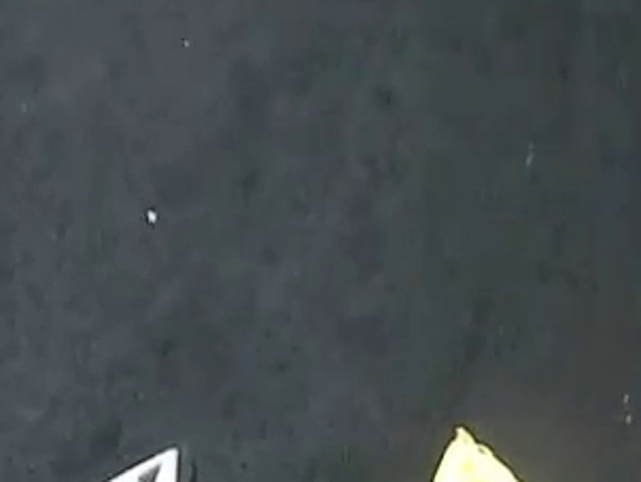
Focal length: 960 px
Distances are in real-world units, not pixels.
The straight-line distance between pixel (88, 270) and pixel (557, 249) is 0.094 metres.
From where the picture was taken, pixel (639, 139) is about 0.201 metres away.
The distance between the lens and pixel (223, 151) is 0.204 metres.
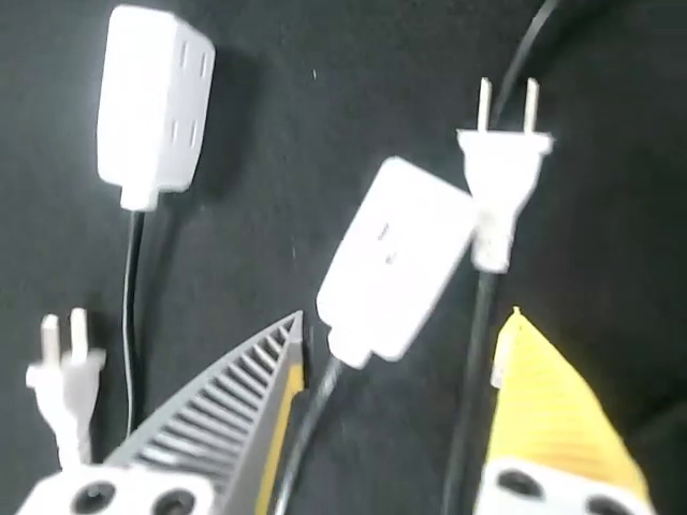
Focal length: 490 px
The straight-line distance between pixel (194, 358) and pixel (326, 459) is 0.055 metres.
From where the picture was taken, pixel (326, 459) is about 0.158 metres away.
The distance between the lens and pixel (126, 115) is 0.140 metres.
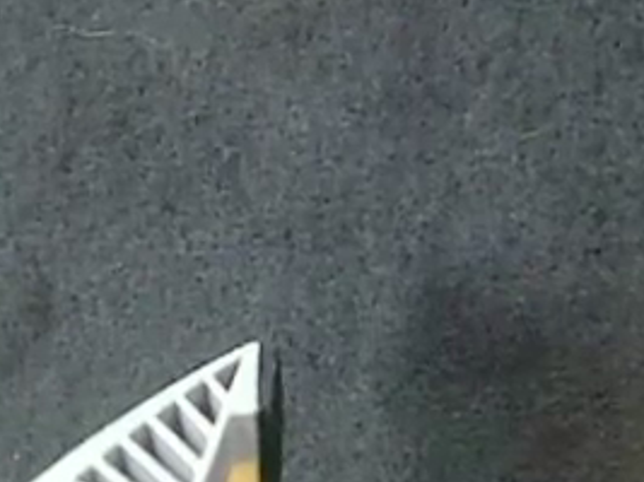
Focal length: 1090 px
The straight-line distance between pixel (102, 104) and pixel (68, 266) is 0.024 metres.
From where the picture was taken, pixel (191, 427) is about 0.110 metres away.
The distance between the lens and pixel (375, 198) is 0.146 metres.
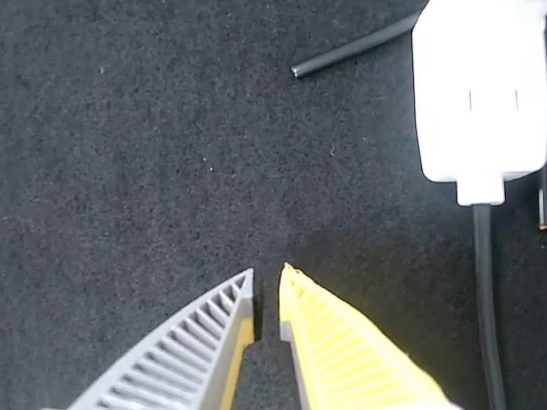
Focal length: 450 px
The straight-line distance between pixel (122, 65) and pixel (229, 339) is 0.109 metres.
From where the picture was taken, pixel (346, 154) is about 0.142 metres away.
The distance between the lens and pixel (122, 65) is 0.161 metres.
